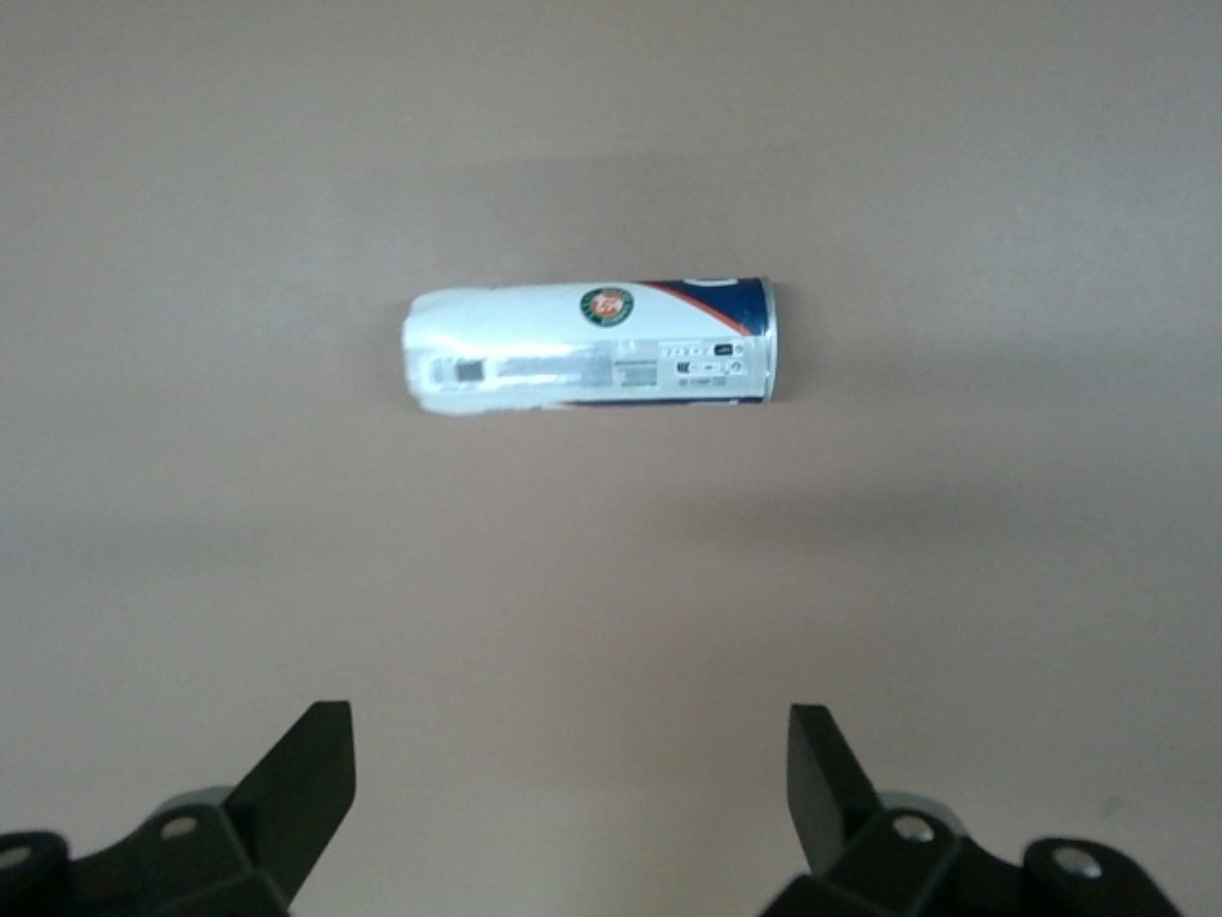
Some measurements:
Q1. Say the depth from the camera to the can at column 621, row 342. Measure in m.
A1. 0.408

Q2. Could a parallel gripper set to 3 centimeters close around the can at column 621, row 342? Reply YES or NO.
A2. NO

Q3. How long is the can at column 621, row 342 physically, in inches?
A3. 8.1

